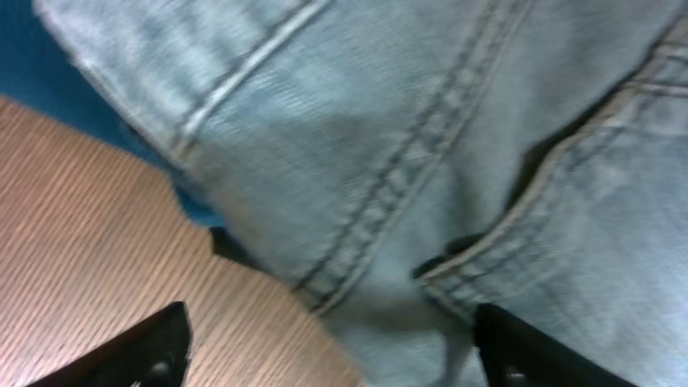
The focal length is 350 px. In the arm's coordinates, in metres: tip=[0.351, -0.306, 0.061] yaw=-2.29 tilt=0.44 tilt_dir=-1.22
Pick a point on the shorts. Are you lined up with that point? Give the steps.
Shorts: at (430, 129)
Spot straight below the gripper: (340, 320)
Gap right in the picture ~ 0.017 m
Gap up in the picture ~ 0.049 m
Picture right, in the arm's axes = (cos(yaw), sin(yaw)) = (cos(-2.29), sin(-2.29)) = (-0.659, -0.752)
Picture up, in the arm's axes = (-sin(yaw), cos(yaw)) = (0.752, -0.659)
Move = gap right * picture right + gap up * picture up = 0.017 * (-0.659, -0.752) + 0.049 * (0.752, -0.659) = (0.026, -0.045) m
Goal = tip + move = (0.351, -0.306) + (0.026, -0.045) = (0.377, -0.351) m
Distance to move = sqrt(0.026**2 + (-0.045)**2) = 0.052 m
Lined up (within 0.02 m)? 0.052 >= 0.02, so no
